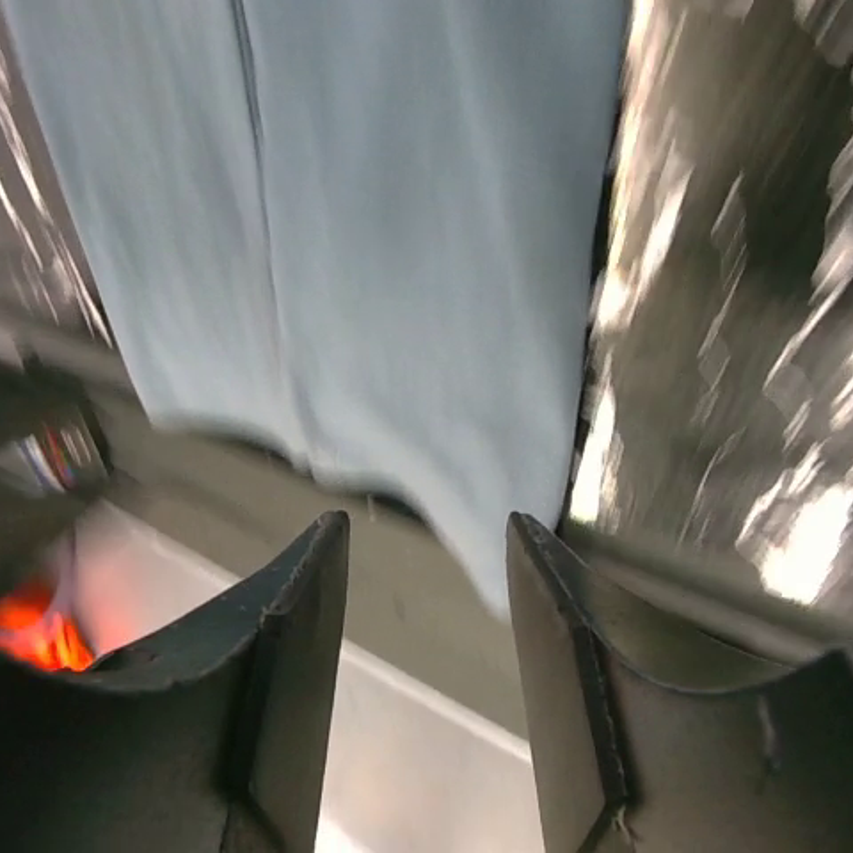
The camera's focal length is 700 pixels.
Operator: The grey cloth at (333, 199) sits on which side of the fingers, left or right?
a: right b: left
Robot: b
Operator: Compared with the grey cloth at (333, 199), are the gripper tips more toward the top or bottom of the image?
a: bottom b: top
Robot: a
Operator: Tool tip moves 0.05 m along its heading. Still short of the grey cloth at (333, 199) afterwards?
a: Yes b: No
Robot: a
